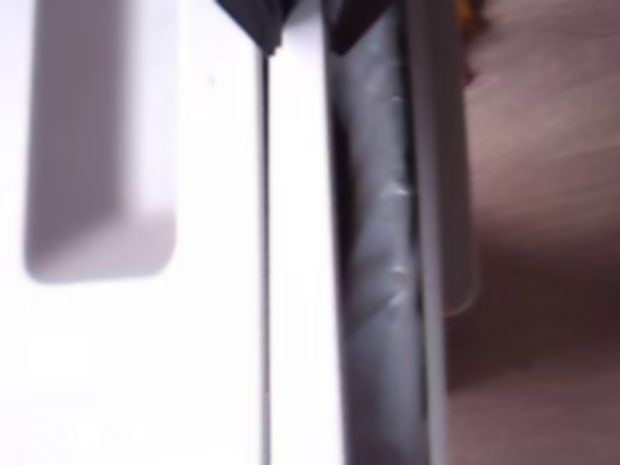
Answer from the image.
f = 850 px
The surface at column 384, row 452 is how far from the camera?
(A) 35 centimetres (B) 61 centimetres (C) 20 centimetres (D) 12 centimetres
(C) 20 centimetres
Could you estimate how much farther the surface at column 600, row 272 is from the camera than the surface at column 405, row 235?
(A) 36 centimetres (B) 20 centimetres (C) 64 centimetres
(C) 64 centimetres
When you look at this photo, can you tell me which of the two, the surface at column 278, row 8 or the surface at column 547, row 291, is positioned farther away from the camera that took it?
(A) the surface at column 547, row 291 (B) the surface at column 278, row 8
(A) the surface at column 547, row 291
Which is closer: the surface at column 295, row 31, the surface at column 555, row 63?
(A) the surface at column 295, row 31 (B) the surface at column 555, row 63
(A) the surface at column 295, row 31
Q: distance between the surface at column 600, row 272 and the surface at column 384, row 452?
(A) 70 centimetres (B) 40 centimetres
(A) 70 centimetres
